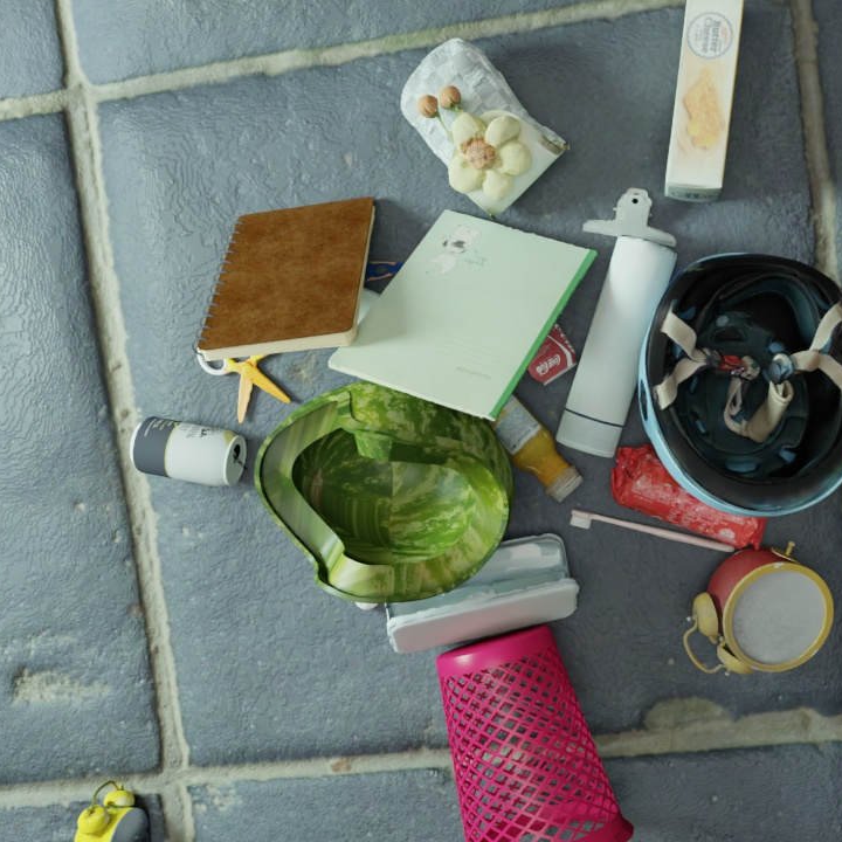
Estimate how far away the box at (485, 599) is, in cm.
113.6
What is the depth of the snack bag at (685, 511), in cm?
112.8
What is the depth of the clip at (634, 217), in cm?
114.2
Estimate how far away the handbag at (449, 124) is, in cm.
110.9
